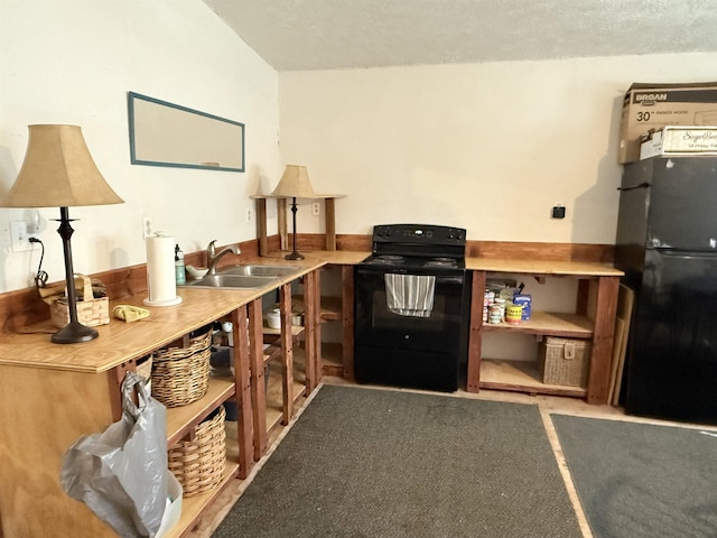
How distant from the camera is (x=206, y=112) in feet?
8.59

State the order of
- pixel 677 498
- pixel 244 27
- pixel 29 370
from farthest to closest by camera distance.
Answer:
pixel 244 27
pixel 677 498
pixel 29 370

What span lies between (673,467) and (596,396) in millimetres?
710

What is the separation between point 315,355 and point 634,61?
2842 mm

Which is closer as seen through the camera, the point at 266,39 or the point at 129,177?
the point at 129,177

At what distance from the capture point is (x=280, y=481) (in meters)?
2.12

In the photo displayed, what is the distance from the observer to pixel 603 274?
281 centimetres

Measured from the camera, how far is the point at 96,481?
118 cm

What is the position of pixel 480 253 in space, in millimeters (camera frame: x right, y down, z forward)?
(892, -111, 3436)

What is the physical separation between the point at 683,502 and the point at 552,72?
2.62 m

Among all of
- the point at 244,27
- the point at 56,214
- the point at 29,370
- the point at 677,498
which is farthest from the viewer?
the point at 244,27

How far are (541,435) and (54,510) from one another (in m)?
2.24

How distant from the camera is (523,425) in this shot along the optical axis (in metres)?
2.66

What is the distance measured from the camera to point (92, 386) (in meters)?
1.32

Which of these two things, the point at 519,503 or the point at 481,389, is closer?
the point at 519,503

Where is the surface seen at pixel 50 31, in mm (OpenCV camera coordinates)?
(-1096, -845, 1670)

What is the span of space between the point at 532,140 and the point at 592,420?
1867 mm

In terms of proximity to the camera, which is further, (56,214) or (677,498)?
(677,498)

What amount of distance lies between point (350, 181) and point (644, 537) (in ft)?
8.97

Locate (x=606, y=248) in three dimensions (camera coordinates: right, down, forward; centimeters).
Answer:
(172, -14, 324)

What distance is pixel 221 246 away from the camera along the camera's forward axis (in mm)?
2838

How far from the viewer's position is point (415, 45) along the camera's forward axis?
9.89 ft

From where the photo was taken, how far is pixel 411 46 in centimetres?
303
